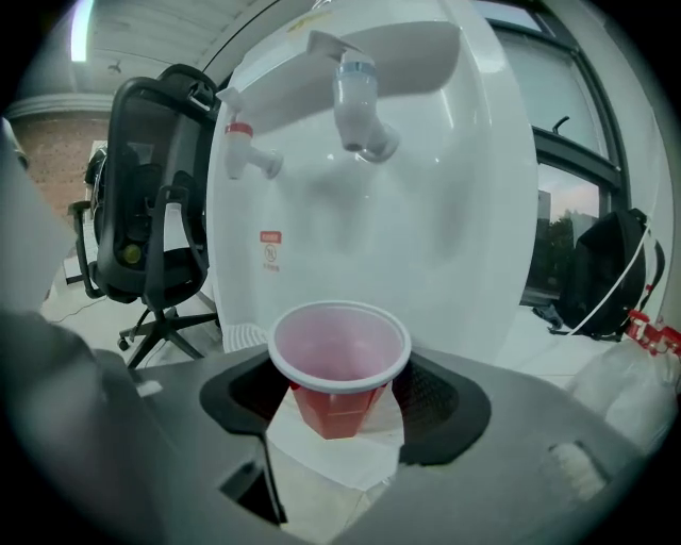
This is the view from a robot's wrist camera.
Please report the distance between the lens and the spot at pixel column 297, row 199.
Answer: 13.0 centimeters, roughly.
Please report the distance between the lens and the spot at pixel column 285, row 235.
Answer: 14.3 centimeters, roughly.
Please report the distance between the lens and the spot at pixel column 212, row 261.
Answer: 16.5 centimeters, roughly.
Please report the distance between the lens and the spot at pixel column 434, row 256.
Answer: 9.7 centimeters, roughly.
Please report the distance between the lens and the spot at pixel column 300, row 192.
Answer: 12.7 centimeters, roughly.
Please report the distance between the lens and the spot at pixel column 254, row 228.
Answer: 15.6 centimeters, roughly.
